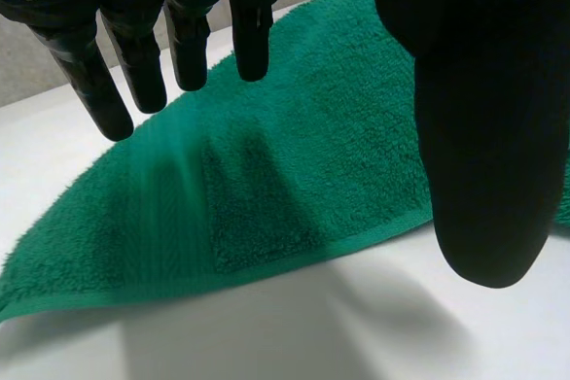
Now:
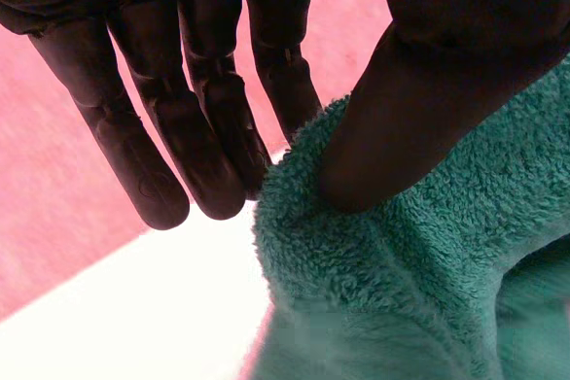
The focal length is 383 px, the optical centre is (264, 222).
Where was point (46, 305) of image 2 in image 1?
[4, 114]
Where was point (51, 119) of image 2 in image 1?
out of view
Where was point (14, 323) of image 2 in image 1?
out of view
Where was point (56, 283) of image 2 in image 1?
[15, 98]
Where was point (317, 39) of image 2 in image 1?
out of view
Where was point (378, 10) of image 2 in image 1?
out of view
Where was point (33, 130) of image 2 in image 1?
out of view
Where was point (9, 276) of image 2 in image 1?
out of view
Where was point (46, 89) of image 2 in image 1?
out of view
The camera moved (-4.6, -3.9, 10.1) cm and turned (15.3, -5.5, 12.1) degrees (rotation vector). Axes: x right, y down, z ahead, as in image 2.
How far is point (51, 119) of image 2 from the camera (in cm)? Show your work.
Match in image 1: out of view, so can't triangulate
Estimated depth ≈ 53.0 cm
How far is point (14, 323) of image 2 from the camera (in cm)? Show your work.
Match in image 1: out of view, so can't triangulate
Estimated depth ≈ 52.3 cm
